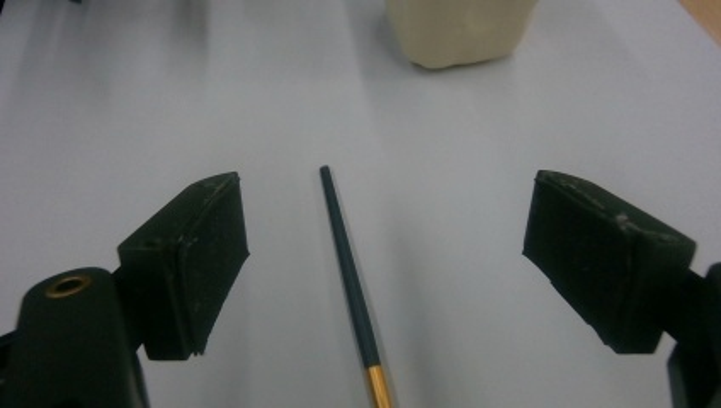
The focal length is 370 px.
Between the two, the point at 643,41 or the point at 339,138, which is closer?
the point at 339,138

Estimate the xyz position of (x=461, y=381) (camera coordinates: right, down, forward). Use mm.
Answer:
(44, 78, 161)

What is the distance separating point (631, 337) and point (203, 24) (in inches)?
11.88

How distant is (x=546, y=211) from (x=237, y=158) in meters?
0.172

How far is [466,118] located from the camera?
0.227m

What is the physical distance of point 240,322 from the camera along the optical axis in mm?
173

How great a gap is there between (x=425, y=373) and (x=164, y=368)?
0.117 m

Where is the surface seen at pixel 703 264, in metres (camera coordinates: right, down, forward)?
(0.171, 0.030, 0.183)

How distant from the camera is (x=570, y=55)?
25.0cm

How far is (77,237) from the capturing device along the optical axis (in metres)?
0.194

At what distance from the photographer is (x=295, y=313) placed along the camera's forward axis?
6.88 inches

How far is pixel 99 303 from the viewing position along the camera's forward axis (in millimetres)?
61

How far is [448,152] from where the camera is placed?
0.215m

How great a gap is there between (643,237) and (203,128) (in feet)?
0.730

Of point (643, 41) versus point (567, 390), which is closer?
point (567, 390)

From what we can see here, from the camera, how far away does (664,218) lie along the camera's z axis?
0.639 ft

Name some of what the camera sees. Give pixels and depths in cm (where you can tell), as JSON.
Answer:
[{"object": "cup", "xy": [459, 29], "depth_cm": 20.9}, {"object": "pencil", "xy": [346, 262], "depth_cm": 18.3}, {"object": "gold band", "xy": [380, 386]}]

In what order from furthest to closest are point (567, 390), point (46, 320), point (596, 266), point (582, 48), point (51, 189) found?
point (582, 48), point (51, 189), point (567, 390), point (596, 266), point (46, 320)
